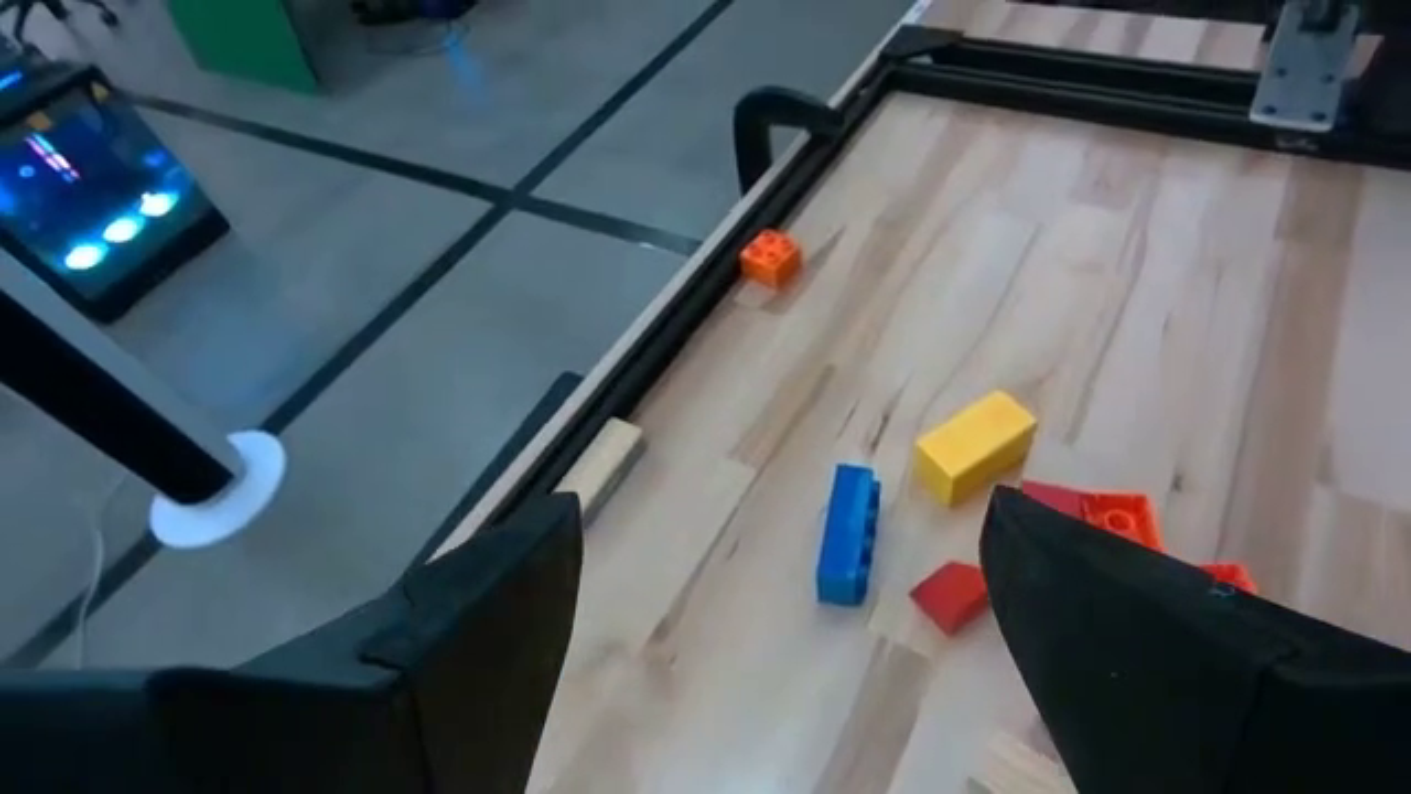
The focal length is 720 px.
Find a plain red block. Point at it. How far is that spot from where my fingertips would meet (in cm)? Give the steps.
Where the fingertips would meet: at (778, 529), depth ≈ 11.0 cm
Plain red block: at (953, 594), depth ≈ 34.7 cm
Forward = object depth − fingertip depth = 34.7 − 11.0 = 23.7 cm
Right of the fingertips ≈ 10.7 cm
Down from the fingertips ≈ 7.4 cm
Distance = √(forward² + right² + down²) = √(23.7² + 10.7² + 7.4²) = 27.0 cm
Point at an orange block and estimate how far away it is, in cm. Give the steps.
Pixel: (772, 256)
Edges: (752, 277), (791, 239)
Size in pixels = √((791 − 752)² + (277 − 239)²) = 54 px
Actual size ≈ 3.9 cm
Depth = focal length × actual size ÷ size in pixels = 720 × 3.9 ÷ 54 = 52.0 cm
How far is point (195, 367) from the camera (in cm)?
197.1
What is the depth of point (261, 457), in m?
1.684
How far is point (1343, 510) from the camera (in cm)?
35.5
